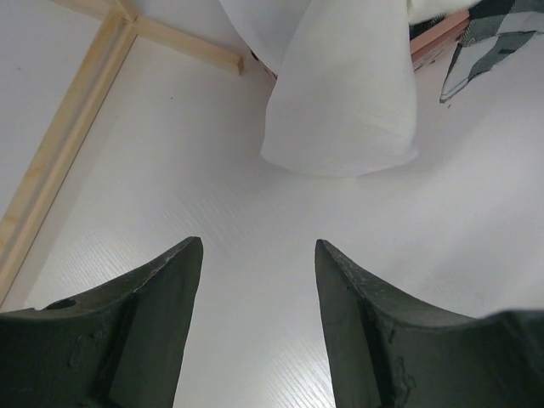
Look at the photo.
### Say which is nearer to the lens: point column 304, row 96 or point column 368, row 224.
a. point column 368, row 224 b. point column 304, row 96
b.

### Need depth of point column 137, row 324 from the camera.
a. 2.8cm b. 4.8cm c. 13.7cm d. 8.1cm
d.

### What's the depth of the checked flannel shirt seen at column 484, row 42 in this frame?
a. 13.6cm b. 21.2cm c. 33.1cm
b.

### Point column 465, row 285 or point column 185, row 311: which one is nearer the camera?
a. point column 185, row 311 b. point column 465, row 285
a.

### How much more distant than point column 328, row 249 is point column 422, row 93?
a. 49.9cm b. 23.7cm c. 105.1cm
b.

